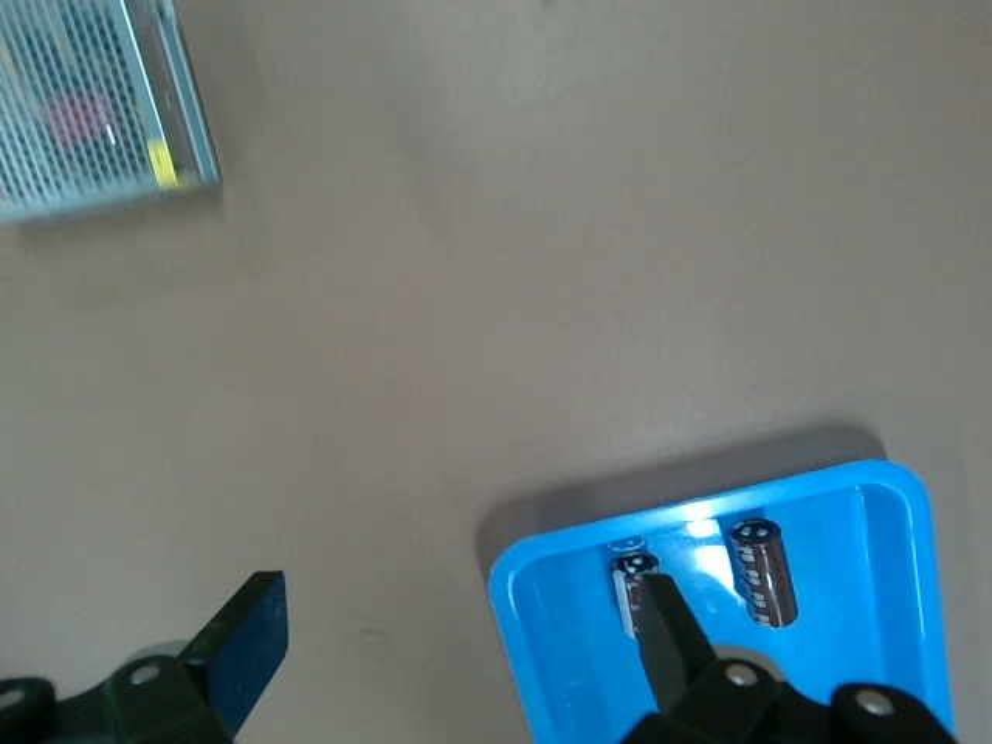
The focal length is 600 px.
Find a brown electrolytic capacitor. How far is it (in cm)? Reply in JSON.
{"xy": [760, 549], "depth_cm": 35.6}
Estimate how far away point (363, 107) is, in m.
0.329
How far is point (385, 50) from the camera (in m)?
0.322
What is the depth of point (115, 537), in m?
0.396
